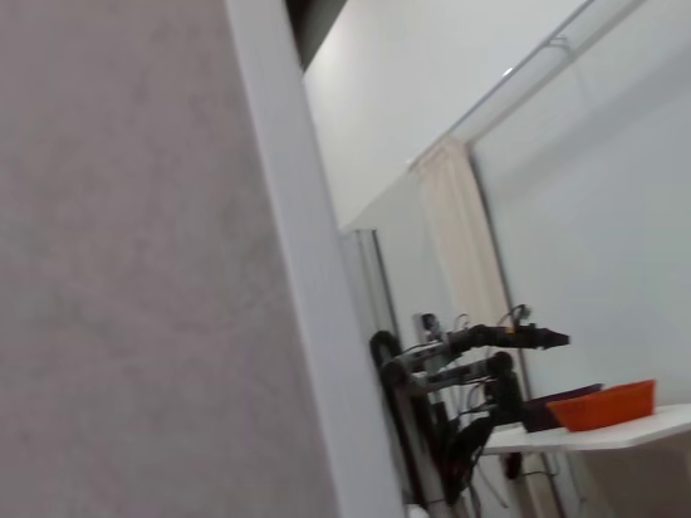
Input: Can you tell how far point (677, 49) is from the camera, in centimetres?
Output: 192.9 centimetres.
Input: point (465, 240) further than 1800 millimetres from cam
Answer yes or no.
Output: Yes.
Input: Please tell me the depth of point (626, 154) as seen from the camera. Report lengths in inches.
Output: 83.2 inches.
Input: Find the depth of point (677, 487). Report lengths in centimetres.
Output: 220.4 centimetres.
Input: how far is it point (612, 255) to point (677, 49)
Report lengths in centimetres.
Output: 59.5 centimetres.
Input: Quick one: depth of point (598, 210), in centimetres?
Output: 222.4 centimetres.
